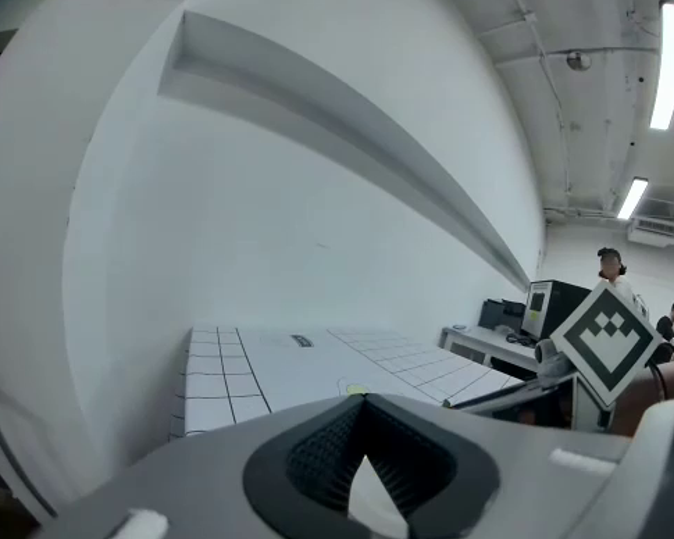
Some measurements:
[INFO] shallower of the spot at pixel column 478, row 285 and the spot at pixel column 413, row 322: spot at pixel column 413, row 322
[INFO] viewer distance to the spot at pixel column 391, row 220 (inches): 29.5
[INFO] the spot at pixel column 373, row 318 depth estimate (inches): 30.7
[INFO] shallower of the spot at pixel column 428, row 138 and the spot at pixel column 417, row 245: spot at pixel column 428, row 138
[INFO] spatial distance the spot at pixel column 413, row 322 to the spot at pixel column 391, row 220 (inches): 19.7
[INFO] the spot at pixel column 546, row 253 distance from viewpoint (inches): 114.1
